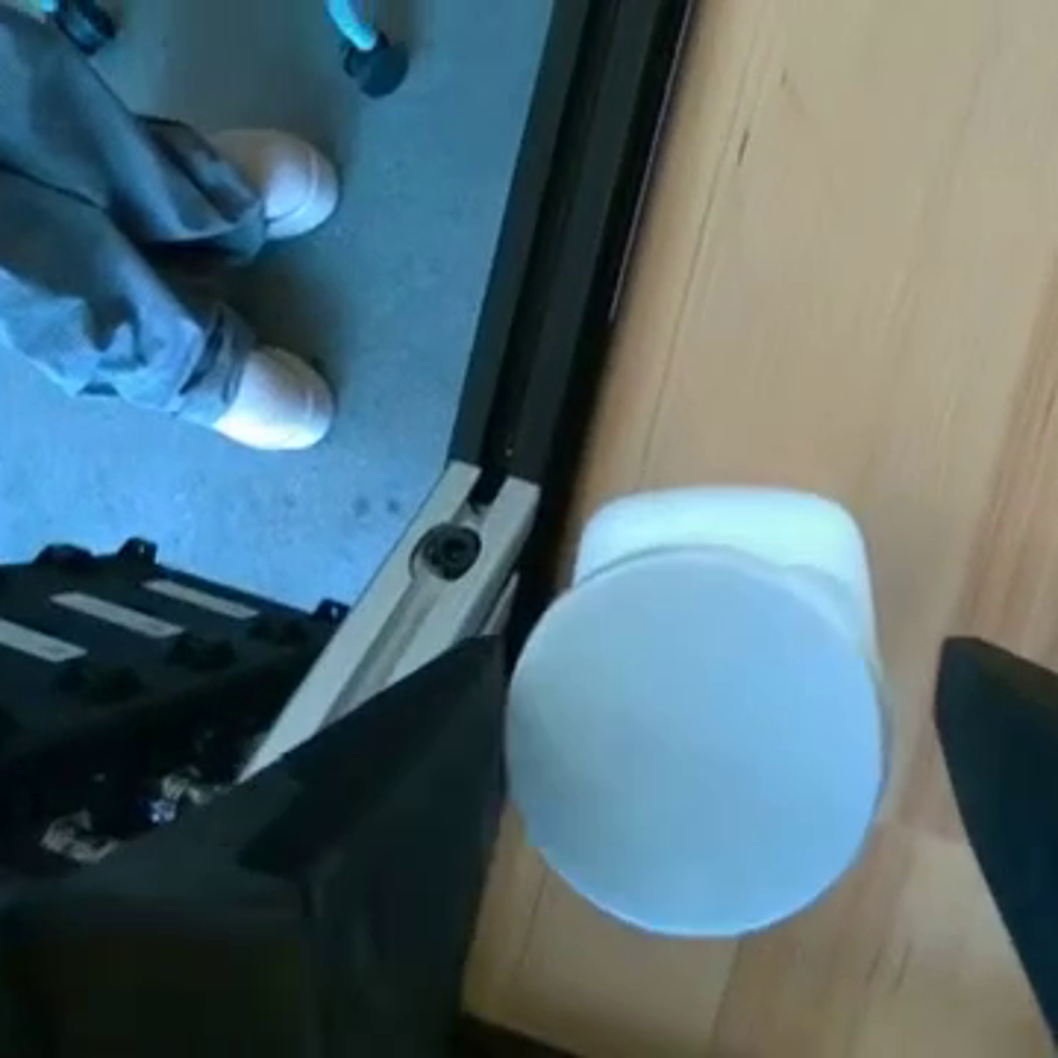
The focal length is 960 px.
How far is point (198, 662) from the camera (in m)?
0.270
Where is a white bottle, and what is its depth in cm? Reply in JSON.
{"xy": [697, 706], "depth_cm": 8.5}
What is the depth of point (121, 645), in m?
0.275
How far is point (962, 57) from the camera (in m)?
0.156
